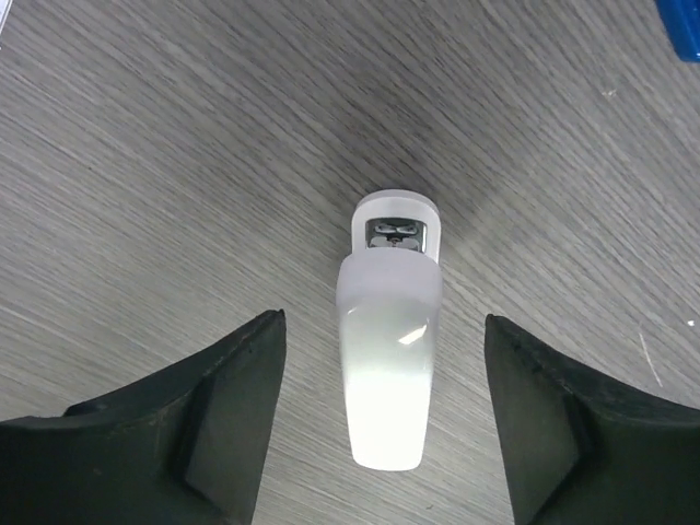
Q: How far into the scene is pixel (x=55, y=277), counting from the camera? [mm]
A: Approx. 194mm.
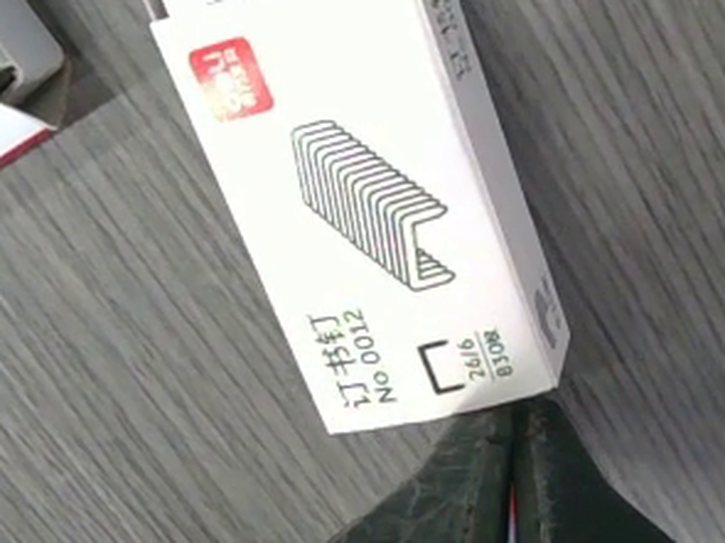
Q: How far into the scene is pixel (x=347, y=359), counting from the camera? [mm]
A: Approx. 131mm.
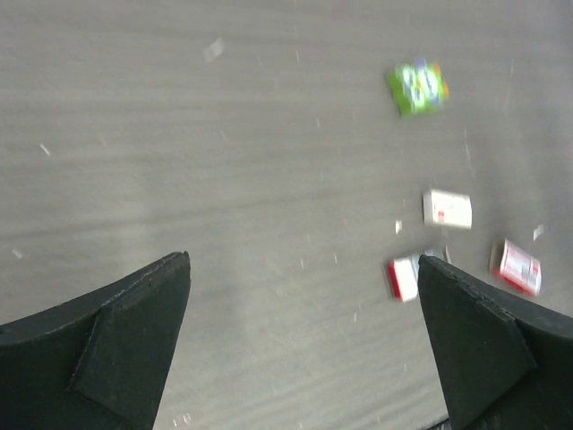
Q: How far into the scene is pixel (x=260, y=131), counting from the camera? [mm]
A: Approx. 346mm.
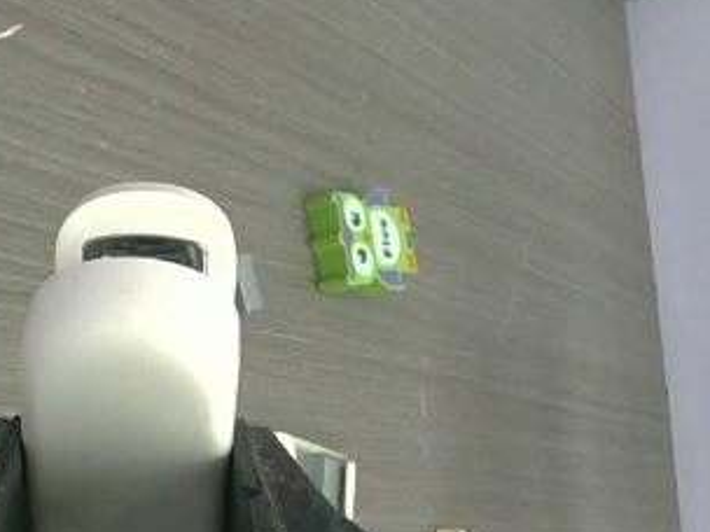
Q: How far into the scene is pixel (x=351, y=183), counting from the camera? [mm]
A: Approx. 560mm.
